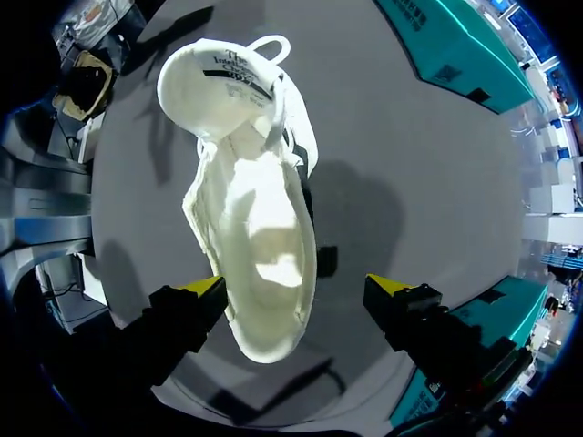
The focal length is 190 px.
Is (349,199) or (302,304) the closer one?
(302,304)

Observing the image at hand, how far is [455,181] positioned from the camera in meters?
0.218

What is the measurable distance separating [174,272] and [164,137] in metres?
0.190

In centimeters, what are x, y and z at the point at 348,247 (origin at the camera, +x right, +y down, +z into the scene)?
(6.1, 4.4, 21.6)

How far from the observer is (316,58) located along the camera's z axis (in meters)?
0.217

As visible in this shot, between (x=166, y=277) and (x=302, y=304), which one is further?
(x=166, y=277)

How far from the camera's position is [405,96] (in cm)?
21.8

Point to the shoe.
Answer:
(256, 237)

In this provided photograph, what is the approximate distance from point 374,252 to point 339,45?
31.2 cm

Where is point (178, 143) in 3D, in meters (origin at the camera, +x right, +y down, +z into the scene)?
(-0.158, -0.089, 0.215)

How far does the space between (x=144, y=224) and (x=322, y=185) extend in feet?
0.821

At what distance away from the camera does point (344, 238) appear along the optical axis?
0.216m

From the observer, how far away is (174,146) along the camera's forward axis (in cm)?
21.5

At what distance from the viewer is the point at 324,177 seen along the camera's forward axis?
216 millimetres

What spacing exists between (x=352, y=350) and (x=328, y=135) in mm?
296

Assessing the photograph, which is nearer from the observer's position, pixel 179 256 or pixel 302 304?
pixel 302 304

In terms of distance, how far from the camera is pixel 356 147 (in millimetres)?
217

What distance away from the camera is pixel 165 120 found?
21.5 centimetres
